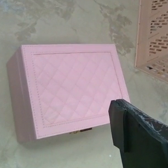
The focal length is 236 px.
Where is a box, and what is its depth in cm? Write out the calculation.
Position in the image: (70, 86)
Opposite edges: (57, 44), (76, 132)
Size in pixels = √((76 - 57)² + (132 - 44)²) = 90 px
True size ≈ 17.2 cm
Distance = focal length · true size / size in pixels = 236 · 17.2 / 90 = 45.1 cm
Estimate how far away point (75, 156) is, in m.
0.527
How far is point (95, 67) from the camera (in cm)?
49.9
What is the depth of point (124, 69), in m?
0.683
